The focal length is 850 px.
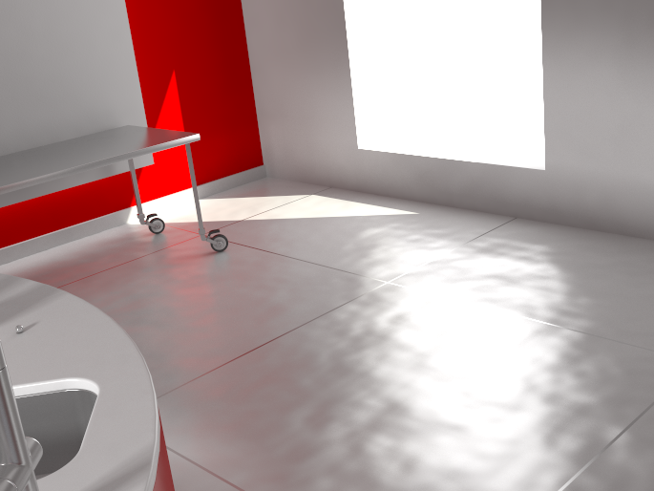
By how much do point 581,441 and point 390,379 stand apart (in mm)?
773

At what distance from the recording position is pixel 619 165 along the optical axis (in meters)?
4.23

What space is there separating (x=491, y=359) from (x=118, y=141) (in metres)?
2.42

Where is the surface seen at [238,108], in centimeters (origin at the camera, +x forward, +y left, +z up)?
(604, 63, 98)

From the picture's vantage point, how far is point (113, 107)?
5022mm

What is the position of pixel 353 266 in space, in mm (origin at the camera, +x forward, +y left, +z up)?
(4341, -138, -105)

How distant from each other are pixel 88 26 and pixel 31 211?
45.3 inches

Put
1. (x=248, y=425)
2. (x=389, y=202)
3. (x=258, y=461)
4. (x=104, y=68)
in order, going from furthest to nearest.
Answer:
1. (x=389, y=202)
2. (x=104, y=68)
3. (x=248, y=425)
4. (x=258, y=461)

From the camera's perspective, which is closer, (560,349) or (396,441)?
(396,441)

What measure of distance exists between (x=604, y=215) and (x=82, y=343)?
11.1 ft

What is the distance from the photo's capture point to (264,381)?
10.7ft

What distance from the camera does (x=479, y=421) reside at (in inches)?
111

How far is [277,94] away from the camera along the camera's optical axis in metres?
5.94

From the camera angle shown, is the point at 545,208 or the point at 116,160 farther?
the point at 545,208

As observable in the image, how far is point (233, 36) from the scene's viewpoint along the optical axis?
5.91 metres

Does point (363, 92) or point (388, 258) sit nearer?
point (388, 258)

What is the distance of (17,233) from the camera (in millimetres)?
5057

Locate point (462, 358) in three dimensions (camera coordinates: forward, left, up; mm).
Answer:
(3260, -523, -436)

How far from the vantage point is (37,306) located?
182 centimetres

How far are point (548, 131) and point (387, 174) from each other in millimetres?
1243

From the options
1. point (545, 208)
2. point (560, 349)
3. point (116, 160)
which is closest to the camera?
point (560, 349)

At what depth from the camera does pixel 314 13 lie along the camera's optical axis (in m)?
5.44

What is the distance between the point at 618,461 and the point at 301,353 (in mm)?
1363
